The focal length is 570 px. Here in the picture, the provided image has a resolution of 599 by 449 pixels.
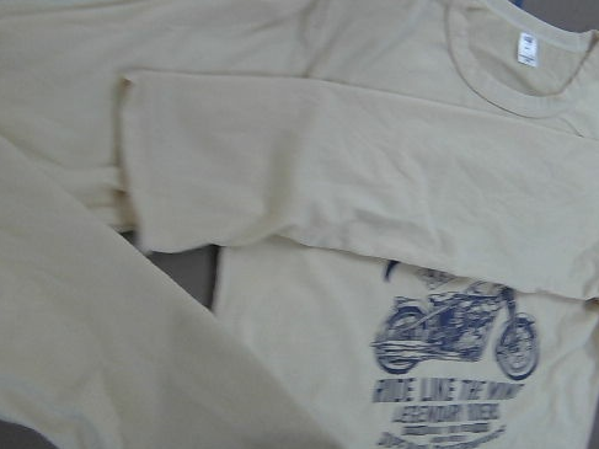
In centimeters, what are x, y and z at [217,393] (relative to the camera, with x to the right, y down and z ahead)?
(-3.0, 6.2, 21.4)

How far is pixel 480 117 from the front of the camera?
0.434 m

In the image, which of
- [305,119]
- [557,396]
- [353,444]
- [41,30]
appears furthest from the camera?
[557,396]

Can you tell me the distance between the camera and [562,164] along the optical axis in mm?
485

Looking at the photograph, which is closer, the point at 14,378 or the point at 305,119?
the point at 14,378

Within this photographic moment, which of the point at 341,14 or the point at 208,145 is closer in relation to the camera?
the point at 208,145

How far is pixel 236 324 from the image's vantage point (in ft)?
1.145

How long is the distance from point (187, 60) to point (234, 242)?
4.22 inches

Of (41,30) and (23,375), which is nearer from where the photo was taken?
(23,375)

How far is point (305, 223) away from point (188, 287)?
3.20 inches

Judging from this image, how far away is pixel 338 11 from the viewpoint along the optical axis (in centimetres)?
36.7

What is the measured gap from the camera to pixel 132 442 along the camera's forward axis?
221mm

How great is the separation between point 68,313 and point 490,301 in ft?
1.120

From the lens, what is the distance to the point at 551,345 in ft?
1.632

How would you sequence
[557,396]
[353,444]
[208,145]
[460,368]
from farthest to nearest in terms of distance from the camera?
[557,396], [460,368], [353,444], [208,145]

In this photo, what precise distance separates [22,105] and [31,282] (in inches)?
4.26

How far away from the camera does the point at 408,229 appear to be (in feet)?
1.312

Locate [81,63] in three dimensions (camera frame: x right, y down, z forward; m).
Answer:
(-0.110, -0.082, 0.296)

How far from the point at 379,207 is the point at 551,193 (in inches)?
7.44

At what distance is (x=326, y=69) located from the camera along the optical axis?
1.200ft

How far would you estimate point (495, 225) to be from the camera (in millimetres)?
446

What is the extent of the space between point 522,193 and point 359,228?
0.167 metres

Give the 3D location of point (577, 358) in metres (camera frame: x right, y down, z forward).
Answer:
(0.258, 0.125, 0.520)
